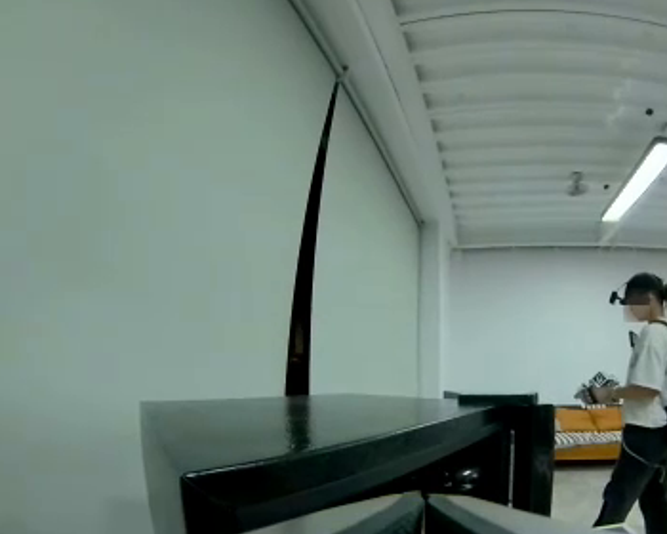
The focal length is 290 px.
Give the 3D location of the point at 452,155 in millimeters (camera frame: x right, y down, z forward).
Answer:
(985, -1036, 2452)

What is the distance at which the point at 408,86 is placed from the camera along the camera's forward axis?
5.931 ft

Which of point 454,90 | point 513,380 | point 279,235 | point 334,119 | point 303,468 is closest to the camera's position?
point 303,468

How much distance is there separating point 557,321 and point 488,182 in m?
1.90

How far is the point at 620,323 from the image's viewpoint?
236.9cm

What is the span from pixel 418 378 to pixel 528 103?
2.50m

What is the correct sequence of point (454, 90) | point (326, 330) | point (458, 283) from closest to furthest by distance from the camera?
point (326, 330) → point (454, 90) → point (458, 283)

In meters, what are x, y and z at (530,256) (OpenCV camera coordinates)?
(2.489, -0.270, 3.216)

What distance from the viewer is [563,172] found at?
2.21 meters

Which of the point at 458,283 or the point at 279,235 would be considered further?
the point at 458,283

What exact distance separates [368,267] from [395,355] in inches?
28.81

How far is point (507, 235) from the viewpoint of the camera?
10.987ft

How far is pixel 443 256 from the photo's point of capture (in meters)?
3.05

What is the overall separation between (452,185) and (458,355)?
201.1 centimetres

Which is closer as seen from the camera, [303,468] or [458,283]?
[303,468]

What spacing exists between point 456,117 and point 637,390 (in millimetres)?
2165

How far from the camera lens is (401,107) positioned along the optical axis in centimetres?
182.4

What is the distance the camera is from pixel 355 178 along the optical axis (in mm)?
1661

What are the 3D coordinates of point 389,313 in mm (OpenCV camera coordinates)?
(382, 317, 1971)

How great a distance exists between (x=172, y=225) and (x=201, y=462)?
73.6cm

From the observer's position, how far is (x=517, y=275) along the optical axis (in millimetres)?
3215

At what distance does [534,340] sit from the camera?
283.7cm

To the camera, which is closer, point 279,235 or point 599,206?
point 279,235
